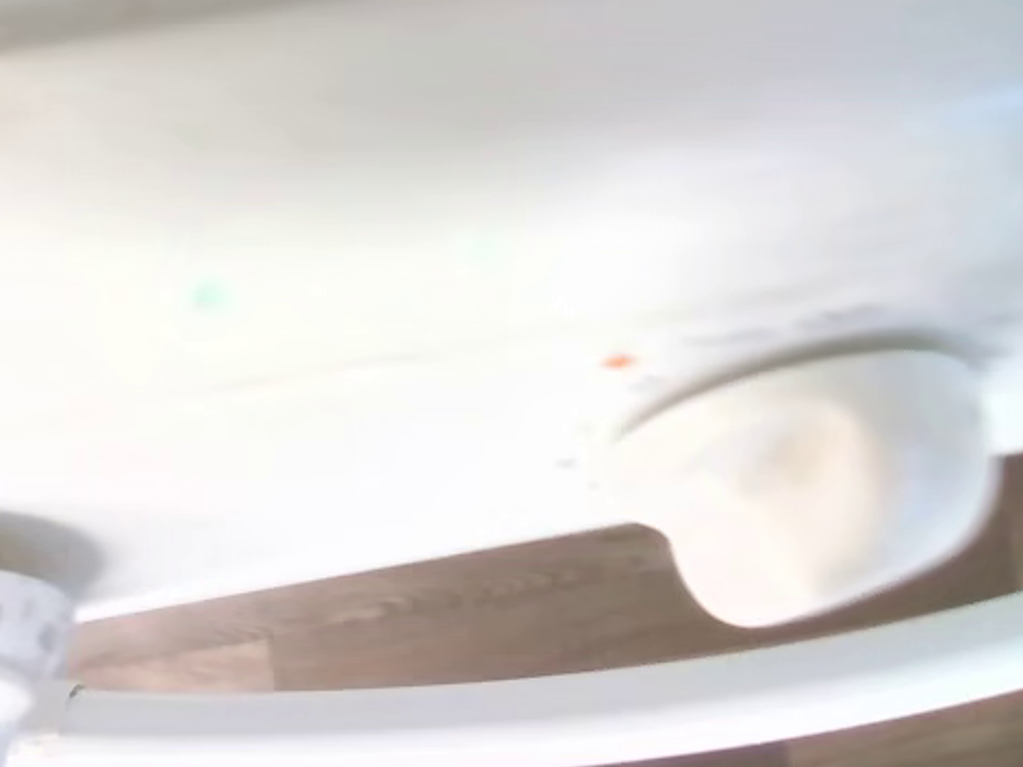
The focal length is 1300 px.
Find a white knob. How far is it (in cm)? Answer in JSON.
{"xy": [804, 485], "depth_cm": 15.9}
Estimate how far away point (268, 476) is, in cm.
17.1
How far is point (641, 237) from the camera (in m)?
0.133
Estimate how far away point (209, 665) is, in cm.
107.3
